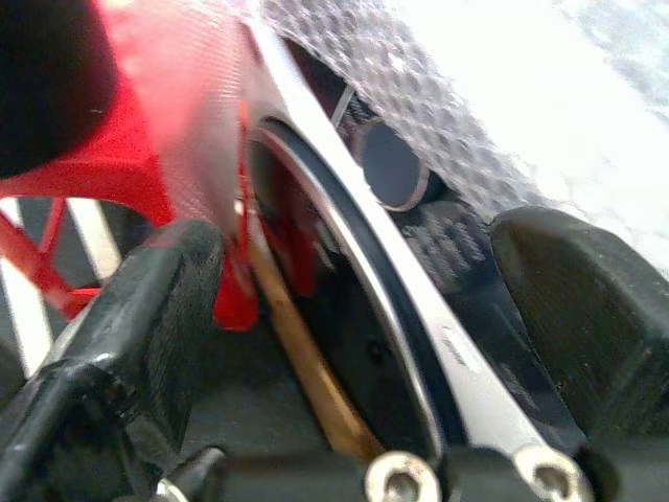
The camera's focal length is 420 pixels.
(1) Find which of pixel x=320, y=394 and pixel x=176, y=344 lies farther from the camera. Reply in plain English.
Solution: Between pixel x=320, y=394 and pixel x=176, y=344, the greater distance from the camera belongs to pixel x=320, y=394.
(2) Distance from pixel x=377, y=186 to pixel x=46, y=276? Reply in plain English.
Solution: The distance from pixel x=46, y=276 to pixel x=377, y=186 is 22.3 inches.
(3) i need the depth for pixel x=28, y=183
Reply in plain English.
Solution: The camera sees pixel x=28, y=183 at a depth of 13.6 inches.
(4) Which object, pixel x=538, y=155 or pixel x=377, y=186, has more distance to the camera? Reply in plain English.
Solution: Between pixel x=538, y=155 and pixel x=377, y=186, the object deeper in the scene is pixel x=377, y=186.
(5) Need depth of pixel x=46, y=276 from the camera. Reply in plain English.
Solution: The distance from the camera to pixel x=46, y=276 is 23.5 inches.
(6) how far is pixel x=320, y=394 from pixel x=176, y=344 in real life
Reply in plain English.
Solution: The vector from pixel x=176, y=344 to pixel x=320, y=394 has a length of 25.6 inches.
